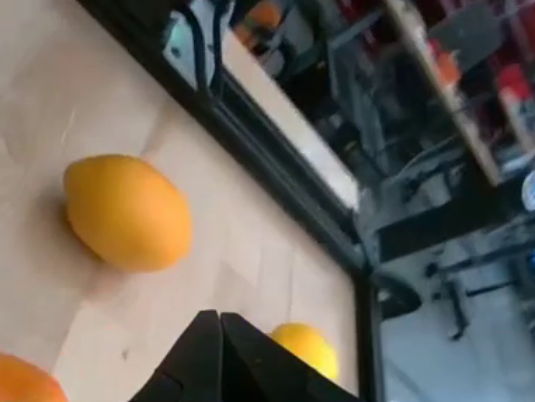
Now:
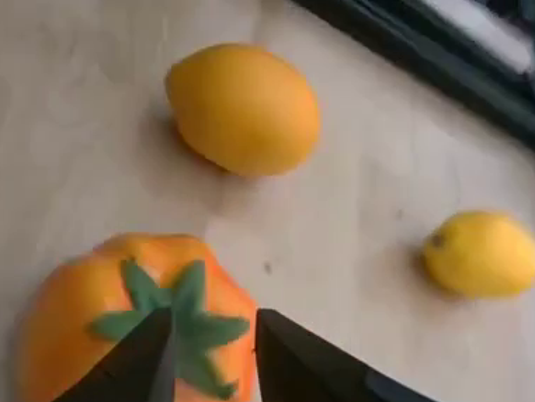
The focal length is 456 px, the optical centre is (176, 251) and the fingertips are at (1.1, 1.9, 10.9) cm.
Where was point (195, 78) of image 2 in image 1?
[93, 181]
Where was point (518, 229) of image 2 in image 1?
[326, 343]
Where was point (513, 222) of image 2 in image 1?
[323, 336]
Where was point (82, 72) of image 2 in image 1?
out of view
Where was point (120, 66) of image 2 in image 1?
[24, 146]
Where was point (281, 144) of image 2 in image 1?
[158, 250]
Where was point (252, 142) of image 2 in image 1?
[134, 245]
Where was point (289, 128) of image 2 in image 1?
[167, 239]
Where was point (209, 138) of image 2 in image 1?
[97, 235]
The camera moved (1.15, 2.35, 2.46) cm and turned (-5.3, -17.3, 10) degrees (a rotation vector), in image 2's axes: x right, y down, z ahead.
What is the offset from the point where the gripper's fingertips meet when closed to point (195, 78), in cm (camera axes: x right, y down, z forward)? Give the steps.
Match in image 1: (93, 181)
Lens distortion: small
With the camera's turn undone = (93, 181) rotated by (5.3, 17.3, -10) degrees = (216, 142)
Disparity in y = 142 - 78 = 64 px
Pixels from centre = 142 - 251 = -109 px
Depth = (focal length * move down - pixels from centre * move ahead) / disparity = (456 * 2.35 - (-109) * 2.46) / 64 = (1071.6 - (-268.14)) / 64 = 1339.74 / 64 = 20.9 cm
Right of the camera = (x - centre x) * depth / focal length = (195 - 176) * 20.9 / 456 = 0.9 cm
Down from the camera = (y - centre y) * depth / focal length = (78 - 251) * 20.9 / 456 = -7.9 cm
From the fingertips = (right, down, depth) - fingertips = (0.9, -7.9, 20.9) - (1.1, 1.9, 10.9) = (-0.2, -9.8, 10.0) cm
Is that point where the fingertips would close? no
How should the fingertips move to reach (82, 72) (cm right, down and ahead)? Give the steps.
Match in image 1: out of view, so can't triangulate
Depth by eye ~ 23.2 cm
Right of the camera = (x - centre x) * depth / focal length = (82 - 176) * 23.2 / 456 = -4.8 cm
Down from the camera = (y - centre y) * depth / focal length = (72 - 251) * 23.2 / 456 = -9.1 cm
From the fingertips = (right, down, depth) - fingertips = (-4.8, -9.1, 23.2) - (1.1, 1.9, 10.9) = (-5.9, -11.0, 12.3) cm
Is that point where the fingertips would close? no
